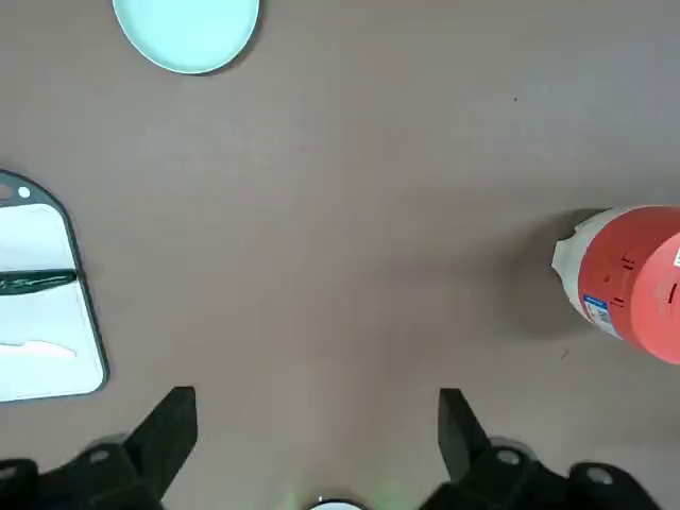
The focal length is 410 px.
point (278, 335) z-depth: 64.6 cm
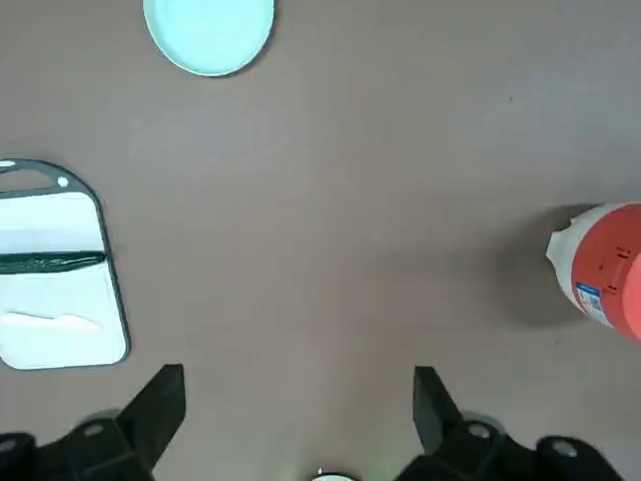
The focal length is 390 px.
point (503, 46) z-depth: 55.1 cm
